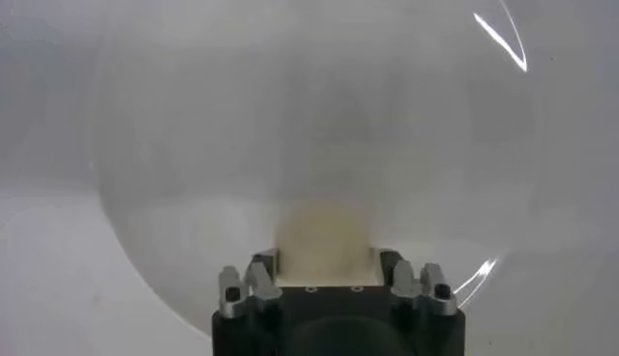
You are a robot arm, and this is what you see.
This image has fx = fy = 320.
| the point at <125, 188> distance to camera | 0.21 m |
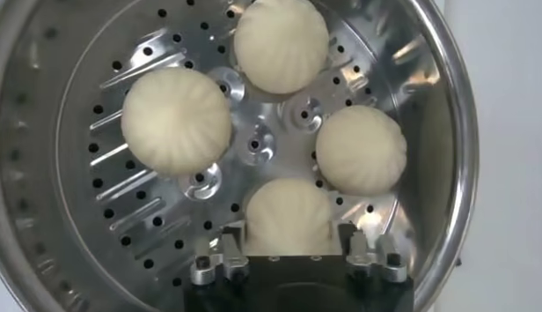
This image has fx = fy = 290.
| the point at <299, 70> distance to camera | 0.22 m |
